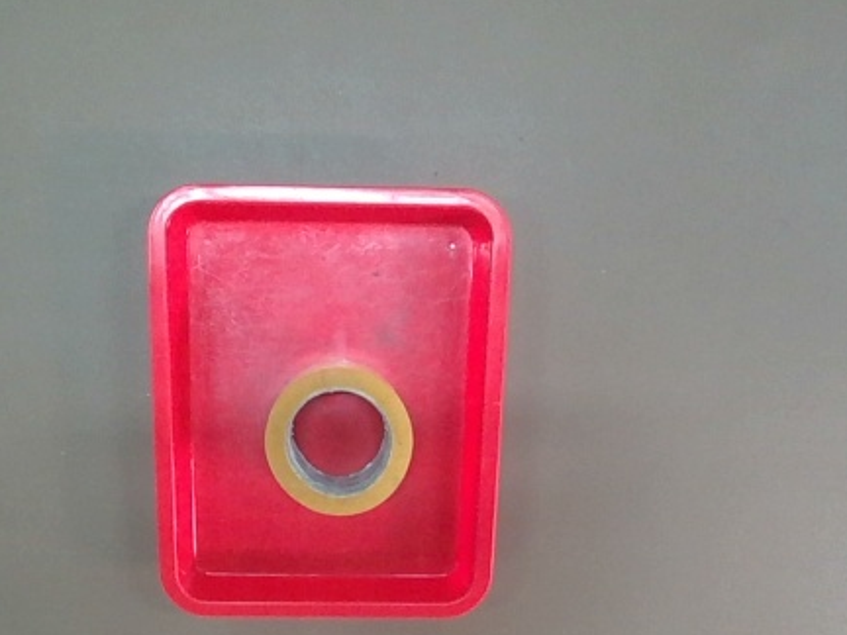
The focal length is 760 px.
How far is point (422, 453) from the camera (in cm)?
61.3
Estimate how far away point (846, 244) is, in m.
0.585
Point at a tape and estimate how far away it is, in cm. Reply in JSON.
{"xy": [340, 441], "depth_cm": 61.0}
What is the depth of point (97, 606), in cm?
63.6
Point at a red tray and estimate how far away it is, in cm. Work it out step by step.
Pixel: (197, 408)
Edge pixels: (330, 189), (330, 616)
Size in pixels = 616 - 189 = 427 px
Actual size ≈ 32.9 cm
Depth = focal length × actual size / size in pixels = 760 × 32.9 / 427 = 58.6 cm
